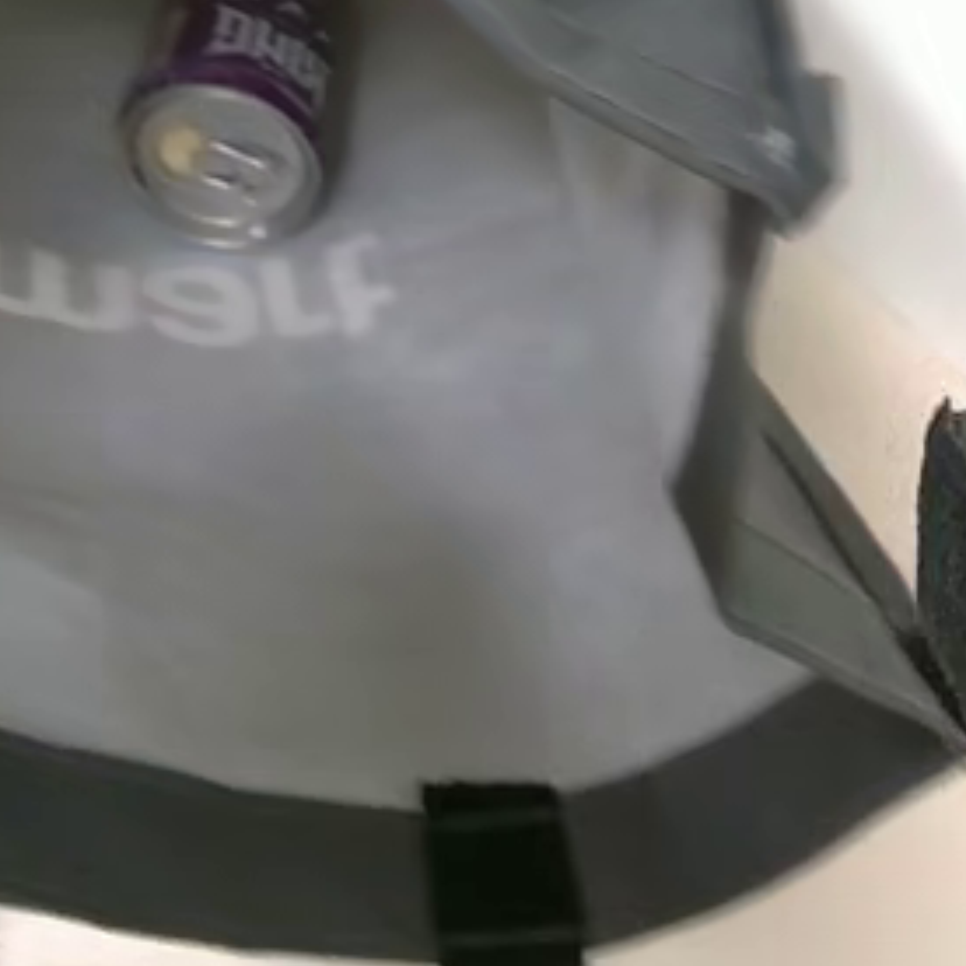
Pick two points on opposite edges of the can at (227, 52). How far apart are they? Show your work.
Real span ≈ 5.1 cm
Opposite edges: (156, 44), (333, 66)
Span in pixels = √((333 - 156)² + (66 - 44)²) = 178 px
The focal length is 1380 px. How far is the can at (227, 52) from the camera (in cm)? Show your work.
Depth = focal length · real span / span in pixels = 1380 · 5.1 / 178 = 39.5 cm
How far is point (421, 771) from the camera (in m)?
0.252
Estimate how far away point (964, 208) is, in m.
0.422
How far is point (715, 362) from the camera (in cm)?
21.7
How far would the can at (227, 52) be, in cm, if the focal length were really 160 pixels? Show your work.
Depth = focal length · real span / span in pixels = 160 · 5.1 / 178 = 4.6 cm
